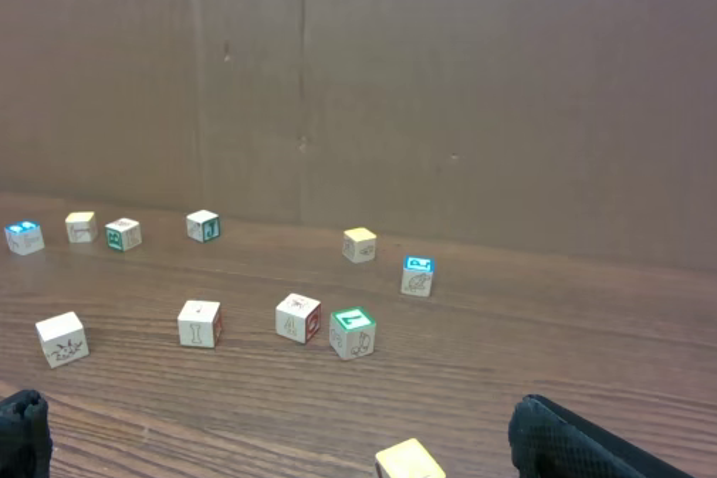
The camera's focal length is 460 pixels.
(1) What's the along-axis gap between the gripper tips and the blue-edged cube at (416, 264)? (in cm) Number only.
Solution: 35.9
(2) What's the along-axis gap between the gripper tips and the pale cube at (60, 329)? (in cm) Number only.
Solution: 24.0
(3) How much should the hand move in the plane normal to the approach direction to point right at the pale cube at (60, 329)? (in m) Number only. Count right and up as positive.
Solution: (-0.190, -0.146)
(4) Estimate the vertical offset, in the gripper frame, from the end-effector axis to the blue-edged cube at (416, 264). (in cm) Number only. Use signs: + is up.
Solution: -14.4
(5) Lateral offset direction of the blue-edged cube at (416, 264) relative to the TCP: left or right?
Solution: right
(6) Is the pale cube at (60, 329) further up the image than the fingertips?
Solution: yes
